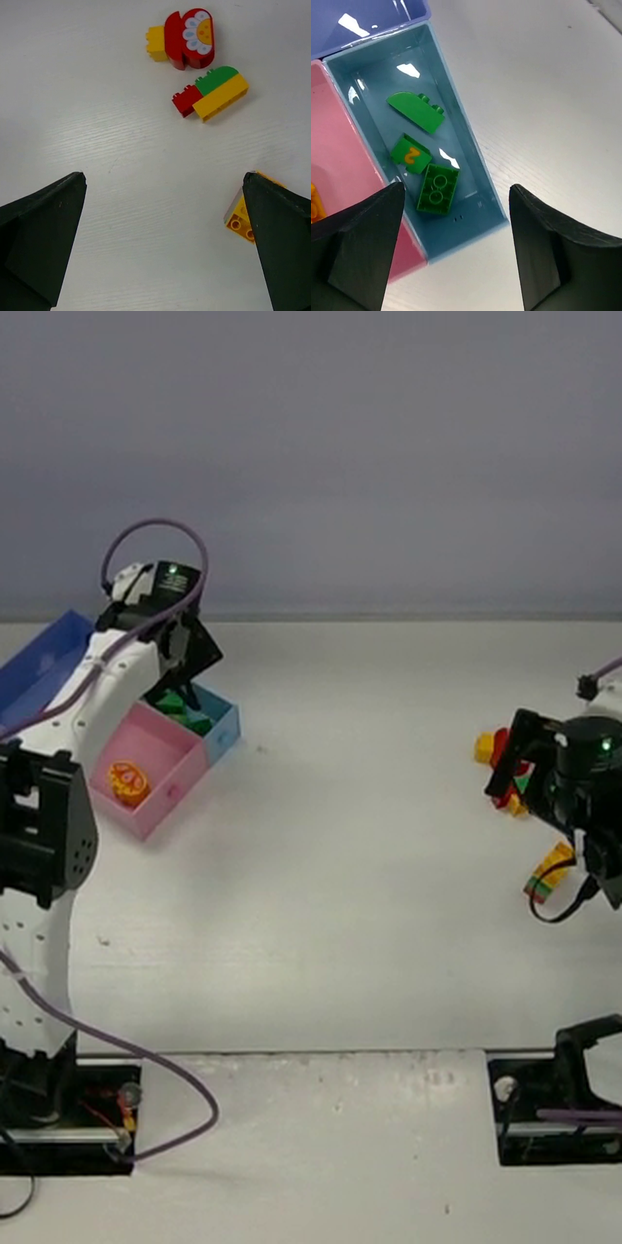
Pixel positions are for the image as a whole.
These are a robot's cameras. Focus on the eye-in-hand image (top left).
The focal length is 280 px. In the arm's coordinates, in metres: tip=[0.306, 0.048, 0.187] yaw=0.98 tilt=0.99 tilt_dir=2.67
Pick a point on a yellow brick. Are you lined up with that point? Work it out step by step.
Yellow brick: pixel (242, 218)
Going straight down, the gripper lands at: (193, 176)
Gap right in the image ≈ 0.051 m
Gap up in the image ≈ -0.040 m
Image right, in the arm's axes = (cos(yaw), sin(yaw)) = (cos(0.98), sin(0.98)) = (0.557, 0.830)
Image up, in the arm's axes = (-sin(yaw), cos(yaw)) = (-0.830, 0.557)
Move = gap right × image right + gap up × image up = 0.051 × (0.557, 0.830) + (-0.040) × (-0.830, 0.557) = (0.062, 0.020) m
Goal = tip + move = (0.306, 0.048) + (0.062, 0.020) = (0.368, 0.068) m
Distance to move = √(0.062² + 0.020²) = 0.065 m
Lined up (within 0.02 m)? 0.065 ≥ 0.02, so no
